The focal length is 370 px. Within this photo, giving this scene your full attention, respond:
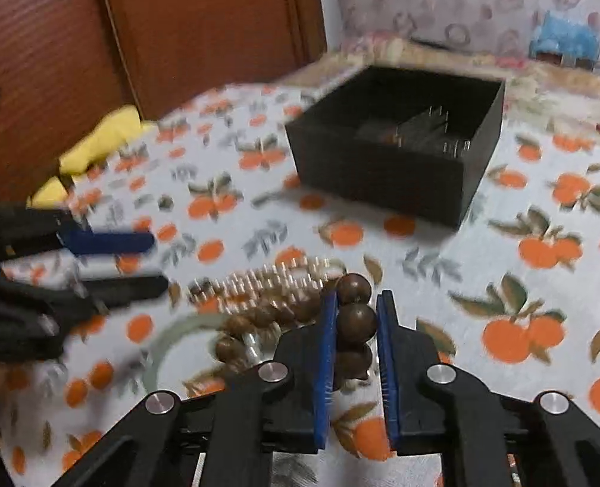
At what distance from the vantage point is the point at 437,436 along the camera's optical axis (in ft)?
0.214

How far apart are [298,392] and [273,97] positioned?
1.344 feet

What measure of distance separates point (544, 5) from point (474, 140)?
1945 mm

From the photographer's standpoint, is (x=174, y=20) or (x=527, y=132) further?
(x=174, y=20)

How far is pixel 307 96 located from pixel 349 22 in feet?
6.802

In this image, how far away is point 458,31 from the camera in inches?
65.88

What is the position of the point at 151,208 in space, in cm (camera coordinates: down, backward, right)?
(-2.9, -31.3, -13.5)

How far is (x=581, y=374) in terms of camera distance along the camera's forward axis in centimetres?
13.3

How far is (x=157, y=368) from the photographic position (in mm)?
197

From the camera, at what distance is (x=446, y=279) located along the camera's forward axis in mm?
196

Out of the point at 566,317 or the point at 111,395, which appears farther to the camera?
the point at 111,395

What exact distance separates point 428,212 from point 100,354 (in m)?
0.235

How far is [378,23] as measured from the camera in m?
1.930

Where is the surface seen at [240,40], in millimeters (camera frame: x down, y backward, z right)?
(-662, -1076, -220)

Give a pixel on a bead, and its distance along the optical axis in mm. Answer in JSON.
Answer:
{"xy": [357, 321], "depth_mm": 110}

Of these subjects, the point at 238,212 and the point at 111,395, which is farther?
the point at 238,212

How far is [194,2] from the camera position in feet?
2.893

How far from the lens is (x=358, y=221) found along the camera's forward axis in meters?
0.245
